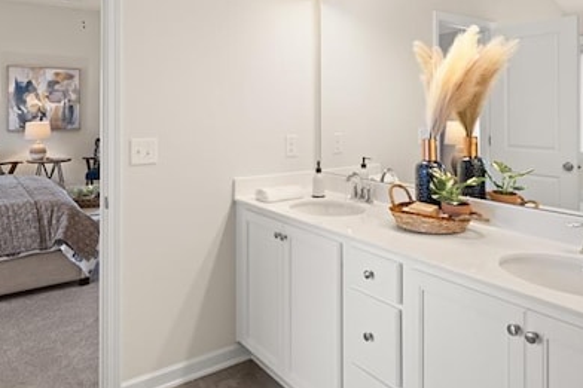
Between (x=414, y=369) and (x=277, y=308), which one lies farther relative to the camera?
(x=277, y=308)

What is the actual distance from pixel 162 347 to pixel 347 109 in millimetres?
1509

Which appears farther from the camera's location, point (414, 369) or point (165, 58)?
point (165, 58)

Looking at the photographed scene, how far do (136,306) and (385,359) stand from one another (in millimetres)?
1244

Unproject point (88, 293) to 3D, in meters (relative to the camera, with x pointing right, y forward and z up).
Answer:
(-1.48, 3.83, -0.72)

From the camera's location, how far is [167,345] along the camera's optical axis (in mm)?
2498

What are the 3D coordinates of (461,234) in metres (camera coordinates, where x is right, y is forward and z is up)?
(0.63, 1.83, -0.15)

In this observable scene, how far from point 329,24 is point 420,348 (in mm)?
1838

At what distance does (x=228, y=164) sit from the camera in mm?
2574

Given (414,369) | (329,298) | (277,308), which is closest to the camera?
(414,369)

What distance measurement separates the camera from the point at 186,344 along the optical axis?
256 centimetres

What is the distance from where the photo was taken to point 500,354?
131cm

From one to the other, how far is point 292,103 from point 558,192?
1.48 meters

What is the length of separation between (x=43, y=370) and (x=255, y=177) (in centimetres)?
145

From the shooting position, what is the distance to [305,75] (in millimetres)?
2779

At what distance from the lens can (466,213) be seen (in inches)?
73.4

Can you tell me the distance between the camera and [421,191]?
2075mm

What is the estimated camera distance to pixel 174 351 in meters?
2.52

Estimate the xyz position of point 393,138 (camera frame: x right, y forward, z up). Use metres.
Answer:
(0.50, 2.41, 0.27)

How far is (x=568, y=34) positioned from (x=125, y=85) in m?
1.78

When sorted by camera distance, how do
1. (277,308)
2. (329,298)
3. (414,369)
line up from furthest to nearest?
(277,308) > (329,298) > (414,369)

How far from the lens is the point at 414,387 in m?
1.59

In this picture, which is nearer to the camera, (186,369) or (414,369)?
(414,369)
